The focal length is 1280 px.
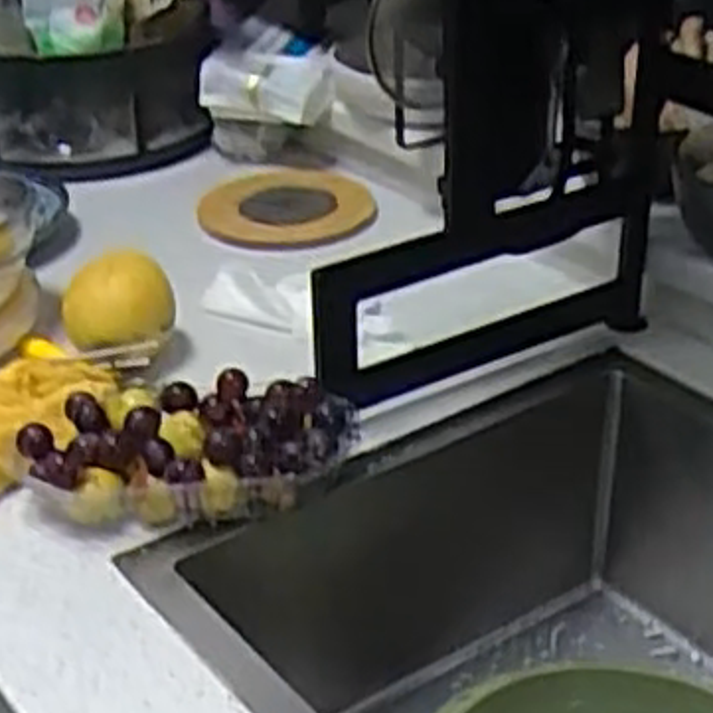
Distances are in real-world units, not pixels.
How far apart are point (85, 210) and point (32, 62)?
0.512 feet

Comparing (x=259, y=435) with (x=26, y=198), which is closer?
(x=259, y=435)

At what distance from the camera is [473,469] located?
919 mm

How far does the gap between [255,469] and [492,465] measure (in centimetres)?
22.5

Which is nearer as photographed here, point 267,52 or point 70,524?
point 70,524

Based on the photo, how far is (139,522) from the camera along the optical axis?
2.542 ft

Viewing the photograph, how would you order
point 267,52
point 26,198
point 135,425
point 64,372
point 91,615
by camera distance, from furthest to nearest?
point 267,52 > point 26,198 > point 64,372 > point 135,425 > point 91,615

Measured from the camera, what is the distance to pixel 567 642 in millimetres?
974

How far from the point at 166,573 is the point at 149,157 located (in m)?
0.599

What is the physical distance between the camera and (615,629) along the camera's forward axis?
974 millimetres

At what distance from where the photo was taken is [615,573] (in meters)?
0.997

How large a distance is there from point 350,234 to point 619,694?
0.494 m

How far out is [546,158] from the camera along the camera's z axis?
2.862 ft

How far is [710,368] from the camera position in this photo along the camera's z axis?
94.6 cm

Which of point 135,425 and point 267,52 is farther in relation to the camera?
point 267,52

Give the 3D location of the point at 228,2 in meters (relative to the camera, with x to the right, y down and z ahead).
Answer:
(-0.134, -0.368, 1.356)

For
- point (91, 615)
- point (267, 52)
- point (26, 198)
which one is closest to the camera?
point (91, 615)

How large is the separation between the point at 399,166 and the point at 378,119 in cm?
4.8

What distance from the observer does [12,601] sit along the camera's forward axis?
2.391 feet

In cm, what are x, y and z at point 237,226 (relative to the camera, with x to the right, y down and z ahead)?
(-10.6, -11.6, 115.6)

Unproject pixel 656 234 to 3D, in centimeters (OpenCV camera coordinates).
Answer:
(23.1, -9.4, 99.9)

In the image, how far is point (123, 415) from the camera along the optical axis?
803mm

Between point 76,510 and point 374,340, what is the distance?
0.288 m
